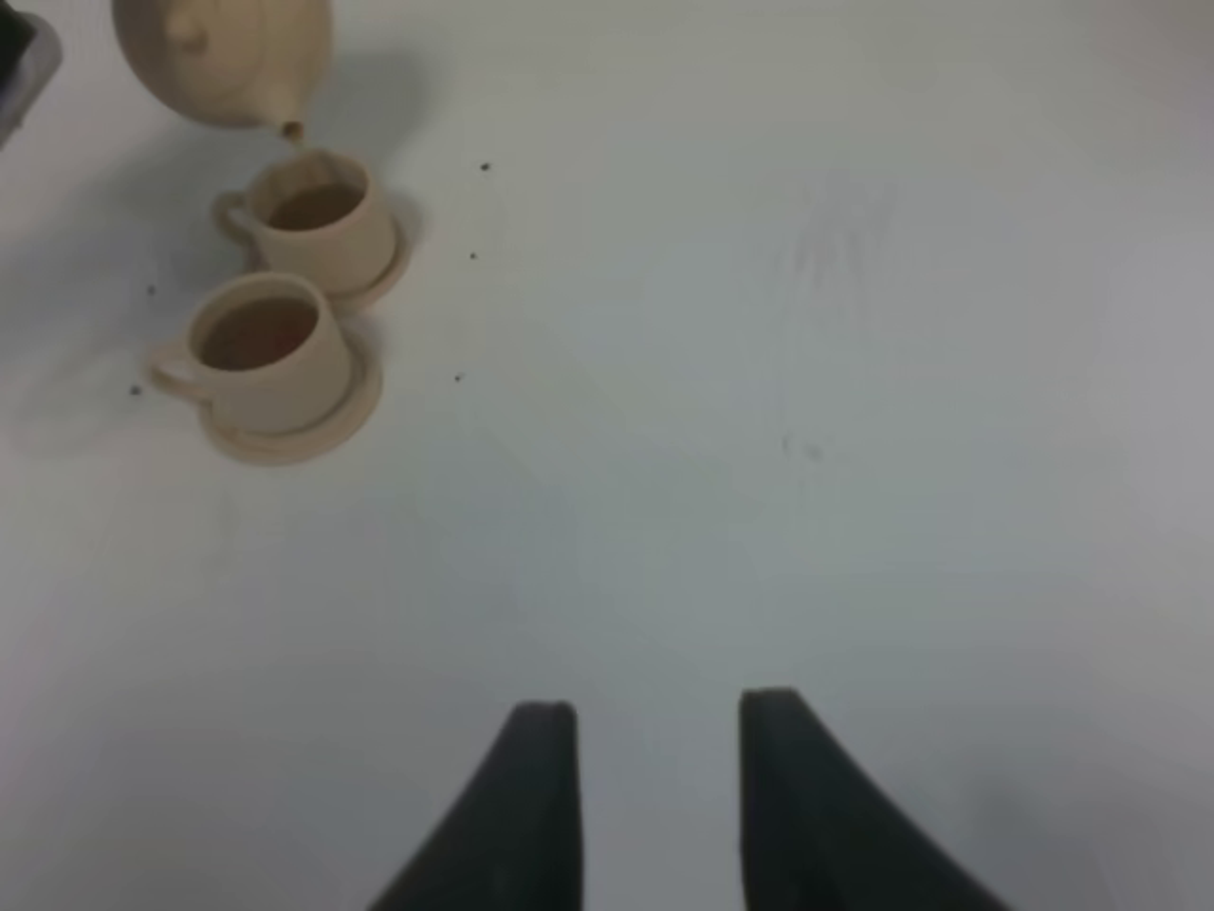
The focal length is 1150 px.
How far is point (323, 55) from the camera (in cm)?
45.4
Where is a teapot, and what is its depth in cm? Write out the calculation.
Pixel: (220, 57)
Opposite edges: (131, 68), (323, 68)
Size in the image = 323 - 131 = 192 px
Physical size ≈ 7.0 cm
Depth = focal length × physical size / size in the image = 1150 × 7.0 / 192 = 41.9 cm
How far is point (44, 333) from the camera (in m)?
0.494
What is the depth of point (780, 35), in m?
0.587
